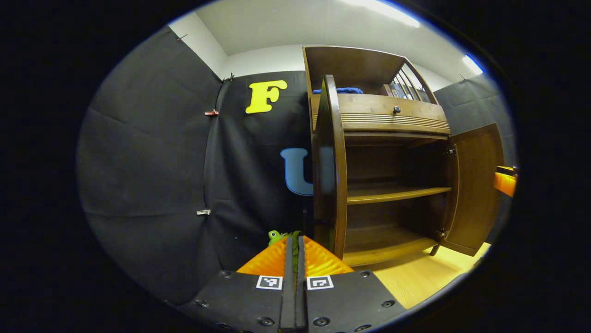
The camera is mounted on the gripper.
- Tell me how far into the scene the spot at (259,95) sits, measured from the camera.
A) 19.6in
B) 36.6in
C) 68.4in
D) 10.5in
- B
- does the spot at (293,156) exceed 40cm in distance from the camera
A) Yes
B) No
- A
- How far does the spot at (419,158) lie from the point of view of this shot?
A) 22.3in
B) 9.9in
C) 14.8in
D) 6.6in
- A
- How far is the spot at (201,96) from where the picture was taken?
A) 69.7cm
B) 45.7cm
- A
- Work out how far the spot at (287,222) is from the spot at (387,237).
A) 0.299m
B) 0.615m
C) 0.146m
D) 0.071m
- B
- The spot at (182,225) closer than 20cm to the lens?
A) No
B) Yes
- A
